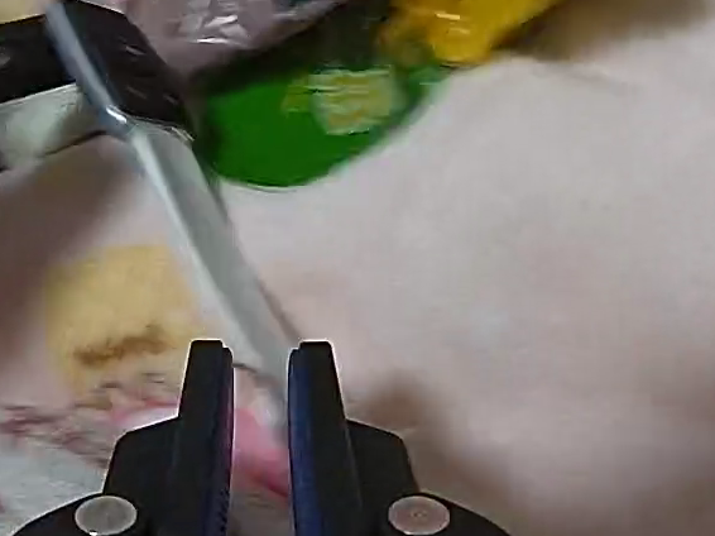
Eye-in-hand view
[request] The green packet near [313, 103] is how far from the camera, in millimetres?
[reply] 176 millimetres or so.
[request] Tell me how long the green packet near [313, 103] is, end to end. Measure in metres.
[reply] around 0.056 metres
